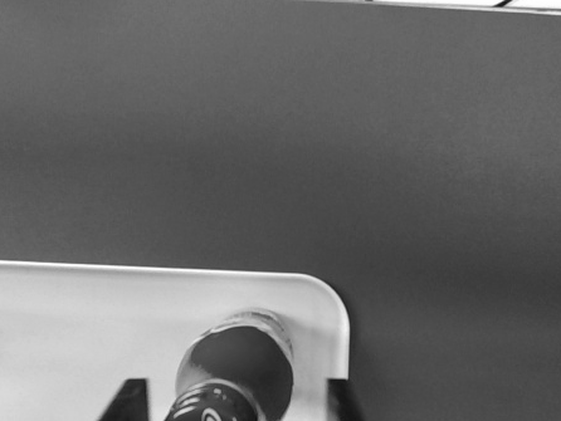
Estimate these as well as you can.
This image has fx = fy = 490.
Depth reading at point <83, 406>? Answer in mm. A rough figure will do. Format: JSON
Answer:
{"estimate_mm": 307}
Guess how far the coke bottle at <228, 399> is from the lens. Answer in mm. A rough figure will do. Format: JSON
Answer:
{"estimate_mm": 137}
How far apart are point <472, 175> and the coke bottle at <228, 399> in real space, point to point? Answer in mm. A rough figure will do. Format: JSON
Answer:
{"estimate_mm": 253}
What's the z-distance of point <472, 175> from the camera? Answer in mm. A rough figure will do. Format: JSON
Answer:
{"estimate_mm": 331}
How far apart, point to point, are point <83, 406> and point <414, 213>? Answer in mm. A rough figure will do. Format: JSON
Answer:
{"estimate_mm": 254}
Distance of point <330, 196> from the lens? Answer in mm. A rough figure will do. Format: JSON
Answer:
{"estimate_mm": 328}
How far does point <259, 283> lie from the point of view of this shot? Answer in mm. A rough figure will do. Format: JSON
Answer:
{"estimate_mm": 317}
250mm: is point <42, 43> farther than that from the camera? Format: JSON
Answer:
{"estimate": true}
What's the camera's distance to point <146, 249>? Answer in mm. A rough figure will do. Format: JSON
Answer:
{"estimate_mm": 322}
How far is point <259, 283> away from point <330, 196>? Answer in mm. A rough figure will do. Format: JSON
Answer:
{"estimate_mm": 75}
